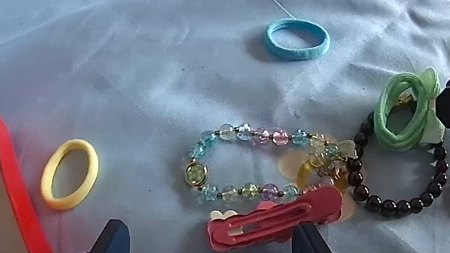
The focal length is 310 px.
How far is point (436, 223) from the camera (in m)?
0.116
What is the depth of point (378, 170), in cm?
13.6
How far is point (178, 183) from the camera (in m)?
0.145
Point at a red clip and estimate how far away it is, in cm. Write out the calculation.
Location: (262, 225)
Opposite edges: (209, 242), (342, 202)
Size in pixels = sqrt((342 - 209)^2 + (242 - 202)^2) = 139 px
True size ≈ 5.8 cm
Depth = focal length * true size / size in pixels = 310 * 5.8 / 139 = 12.9 cm
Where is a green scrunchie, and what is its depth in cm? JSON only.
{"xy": [425, 131], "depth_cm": 12.9}
